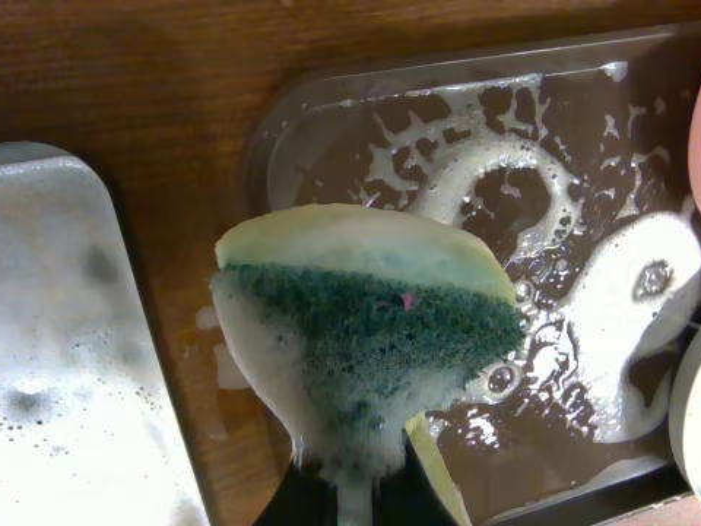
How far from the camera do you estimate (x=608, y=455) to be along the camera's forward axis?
313 mm

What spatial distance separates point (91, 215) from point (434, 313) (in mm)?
178

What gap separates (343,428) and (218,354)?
176 millimetres

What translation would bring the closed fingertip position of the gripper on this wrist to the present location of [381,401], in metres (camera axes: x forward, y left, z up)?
(-0.019, -0.004, 0.012)

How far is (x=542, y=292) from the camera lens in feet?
0.872

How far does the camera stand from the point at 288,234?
3.34 inches

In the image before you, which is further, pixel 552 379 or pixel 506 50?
pixel 552 379

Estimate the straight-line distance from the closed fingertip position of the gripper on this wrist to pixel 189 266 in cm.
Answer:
15.1

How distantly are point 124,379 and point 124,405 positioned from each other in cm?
1.4

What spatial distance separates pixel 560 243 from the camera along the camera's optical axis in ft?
0.851

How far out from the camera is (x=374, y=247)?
8.2 cm

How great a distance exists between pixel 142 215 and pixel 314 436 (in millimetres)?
168

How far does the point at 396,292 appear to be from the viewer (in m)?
0.077

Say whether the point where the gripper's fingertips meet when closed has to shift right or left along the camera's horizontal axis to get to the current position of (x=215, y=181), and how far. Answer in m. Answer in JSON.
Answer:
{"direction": "left", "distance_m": 0.061}

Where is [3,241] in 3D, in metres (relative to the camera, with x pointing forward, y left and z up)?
(0.198, 0.144, 0.009)

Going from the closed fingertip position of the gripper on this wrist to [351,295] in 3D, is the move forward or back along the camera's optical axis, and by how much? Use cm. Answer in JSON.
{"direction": "back", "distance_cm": 1.9}

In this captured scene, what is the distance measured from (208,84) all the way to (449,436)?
0.749 feet

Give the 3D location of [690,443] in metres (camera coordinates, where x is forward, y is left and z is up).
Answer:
(0.316, -0.232, -0.123)

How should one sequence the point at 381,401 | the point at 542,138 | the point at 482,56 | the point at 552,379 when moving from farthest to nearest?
the point at 552,379, the point at 542,138, the point at 482,56, the point at 381,401

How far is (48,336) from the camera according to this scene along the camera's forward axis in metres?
0.213

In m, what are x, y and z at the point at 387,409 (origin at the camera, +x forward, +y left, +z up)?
(0.077, -0.006, -0.024)

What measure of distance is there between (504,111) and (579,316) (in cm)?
12.9

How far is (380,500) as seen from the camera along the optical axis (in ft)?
0.197

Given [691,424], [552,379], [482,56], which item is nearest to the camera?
[482,56]

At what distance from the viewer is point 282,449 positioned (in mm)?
259

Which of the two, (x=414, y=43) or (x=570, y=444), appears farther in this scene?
(x=570, y=444)

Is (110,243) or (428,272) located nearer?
(428,272)
